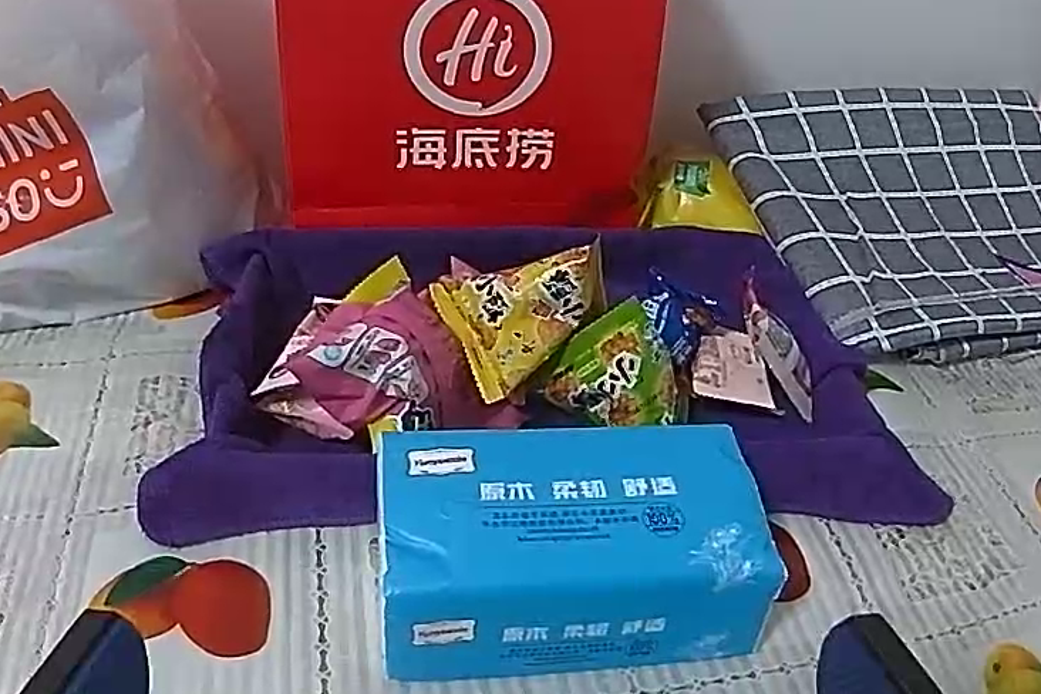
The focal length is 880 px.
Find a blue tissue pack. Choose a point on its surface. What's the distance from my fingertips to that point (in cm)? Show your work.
Where the fingertips would meet: pixel (479, 607), depth ≈ 13.1 cm
Blue tissue pack: pixel (549, 549), depth ≈ 31.5 cm
Ahead = object depth − fingertip depth = 31.5 − 13.1 = 18.4 cm
Right of the fingertips ≈ 2.5 cm
Down from the fingertips ≈ 2.8 cm
Straight-line distance = √(ahead² + right² + down²) = √(18.4² + 2.5² + 2.8²) = 18.8 cm
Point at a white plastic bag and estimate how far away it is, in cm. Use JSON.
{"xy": [3, 81], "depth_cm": 39.3}
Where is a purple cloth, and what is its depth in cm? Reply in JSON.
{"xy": [256, 472], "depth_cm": 37.4}
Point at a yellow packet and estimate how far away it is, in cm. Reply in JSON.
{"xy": [691, 189], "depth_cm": 57.7}
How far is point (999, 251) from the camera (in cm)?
57.4
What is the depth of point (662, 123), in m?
0.632
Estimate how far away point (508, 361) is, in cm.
41.6
